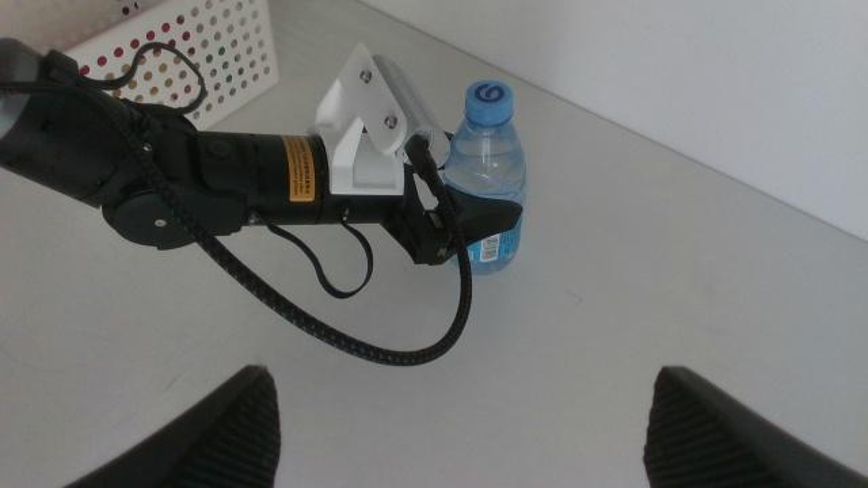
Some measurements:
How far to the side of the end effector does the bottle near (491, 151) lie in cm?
3.2 right

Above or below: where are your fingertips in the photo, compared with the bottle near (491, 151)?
below

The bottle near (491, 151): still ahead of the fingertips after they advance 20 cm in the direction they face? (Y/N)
Y

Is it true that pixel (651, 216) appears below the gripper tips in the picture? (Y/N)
N

